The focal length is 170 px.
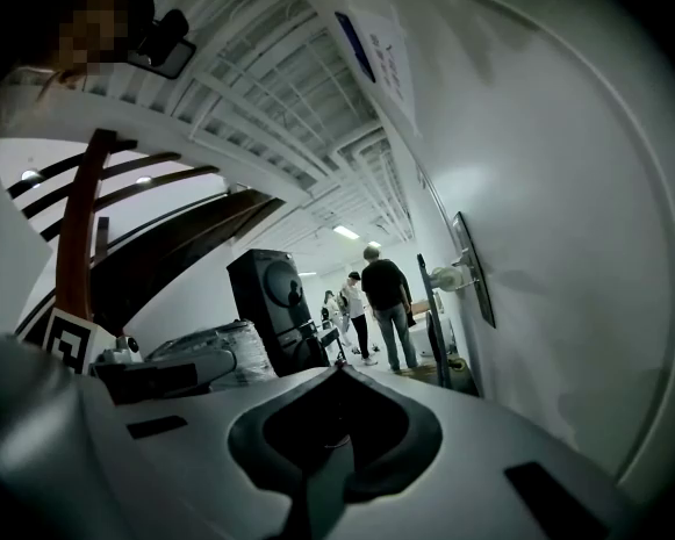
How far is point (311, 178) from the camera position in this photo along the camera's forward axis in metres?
2.042

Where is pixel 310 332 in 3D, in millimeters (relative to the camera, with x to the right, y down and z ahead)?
(-295, 683, 1833)

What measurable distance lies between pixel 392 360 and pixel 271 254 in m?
1.866

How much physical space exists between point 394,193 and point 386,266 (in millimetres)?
1218

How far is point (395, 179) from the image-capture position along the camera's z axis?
7.452 feet

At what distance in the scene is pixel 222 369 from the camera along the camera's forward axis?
0.137m

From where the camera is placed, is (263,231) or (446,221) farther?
(263,231)

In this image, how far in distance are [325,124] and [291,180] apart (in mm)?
733

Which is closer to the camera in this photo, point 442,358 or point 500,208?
point 500,208

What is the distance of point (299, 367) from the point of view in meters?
1.484

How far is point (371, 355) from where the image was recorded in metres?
2.767

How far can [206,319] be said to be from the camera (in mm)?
2092

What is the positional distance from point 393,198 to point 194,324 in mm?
3463

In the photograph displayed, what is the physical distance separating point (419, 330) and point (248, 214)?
2897 mm

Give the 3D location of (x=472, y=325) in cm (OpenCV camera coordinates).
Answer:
(70.3, 28.5, 75.0)

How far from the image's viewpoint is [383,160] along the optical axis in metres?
1.651

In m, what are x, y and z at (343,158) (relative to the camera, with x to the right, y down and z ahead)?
(0.050, -1.076, 1.544)

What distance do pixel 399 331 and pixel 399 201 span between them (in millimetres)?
2113

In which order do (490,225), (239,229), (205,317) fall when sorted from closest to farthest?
(490,225) < (205,317) < (239,229)

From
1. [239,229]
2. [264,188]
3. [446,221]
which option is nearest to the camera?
[446,221]

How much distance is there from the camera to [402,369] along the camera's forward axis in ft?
6.042

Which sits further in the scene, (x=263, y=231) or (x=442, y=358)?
(x=263, y=231)

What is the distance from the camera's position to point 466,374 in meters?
1.056
